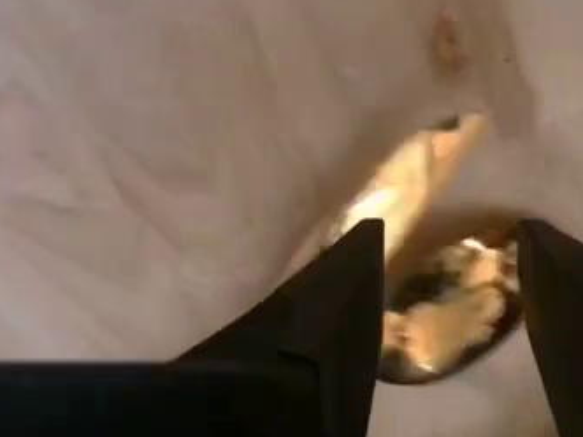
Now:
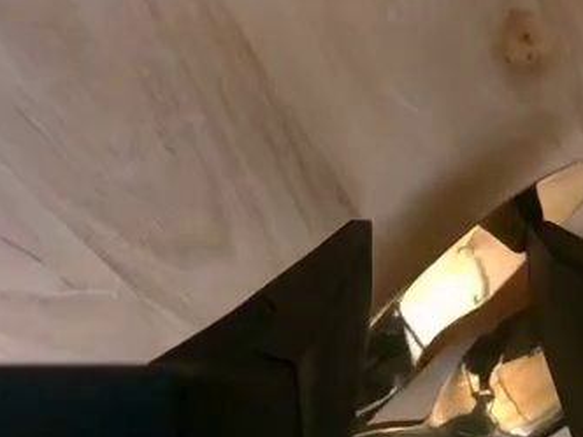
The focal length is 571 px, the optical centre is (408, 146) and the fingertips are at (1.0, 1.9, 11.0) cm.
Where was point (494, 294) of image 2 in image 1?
[406, 241]
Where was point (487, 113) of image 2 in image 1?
[421, 92]
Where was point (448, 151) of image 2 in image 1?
[389, 118]
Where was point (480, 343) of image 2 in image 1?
[403, 287]
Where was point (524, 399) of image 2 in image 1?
[433, 341]
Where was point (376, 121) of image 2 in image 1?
[335, 89]
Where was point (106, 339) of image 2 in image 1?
[100, 249]
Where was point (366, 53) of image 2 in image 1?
[333, 37]
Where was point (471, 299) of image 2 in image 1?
[394, 246]
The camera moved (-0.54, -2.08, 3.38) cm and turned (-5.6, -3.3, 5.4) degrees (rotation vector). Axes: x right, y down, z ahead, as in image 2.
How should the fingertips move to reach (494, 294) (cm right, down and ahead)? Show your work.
Match in image 1: (406, 241)
Lens distortion: small
Without the rotation = (406, 241) rotated by (5.6, 3.3, -5.4) degrees = (445, 183)
Parallax in y = 183 - 294 = -111 px
Pixels from centre = 183 - 146 = 37 px
Depth = (focal length · move down - pixels from centre · move ahead) / parallax = (571 · (-2.08) - 37 · 3.38) / (-111) = (-1187.68 - 125.06) / (-111) = -1312.74 / (-111) = 11.8 cm
Right of the camera = (x - centre x) · depth / focal length = (494 - 408) · 11.8 / 571 = 1.8 cm
Down from the camera = (y - centre y) · depth / focal length = (294 - 146) · 11.8 / 571 = 3.1 cm
Offset = (right, down, depth) - fingertips = (1.8, 3.1, 11.8) - (1.0, 1.9, 11.0) = (0.8, 1.2, 0.8) cm
Would closing now pinch that exact spot? maybe
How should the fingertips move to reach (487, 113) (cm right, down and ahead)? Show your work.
Match in image 1: (421, 92)
Lens distortion: small
Without the rotation = (421, 92) rotated by (5.6, 3.3, -5.4) degrees = (446, 32)
Parallax in y = 32 - 113 = -81 px
Pixels from centre = 32 - 146 = -114 px
Depth = (focal length · move down - pixels from centre · move ahead) / parallax = (571 · (-2.08) - (-114) · 3.38) / (-81) = (-1187.68 - (-385.32)) / (-81) = -802.36 / (-81) = 9.9 cm
Right of the camera = (x - centre x) · depth / focal length = (487 - 408) · 9.9 / 571 = 1.4 cm
Down from the camera = (y - centre y) · depth / focal length = (113 - 146) · 9.9 / 571 = -0.6 cm
Offset = (right, down, depth) - fingertips = (1.4, -0.6, 9.9) - (1.0, 1.9, 11.0) = (0.4, -2.5, -1.1) cm
Would closing now pinch that exact spot? no
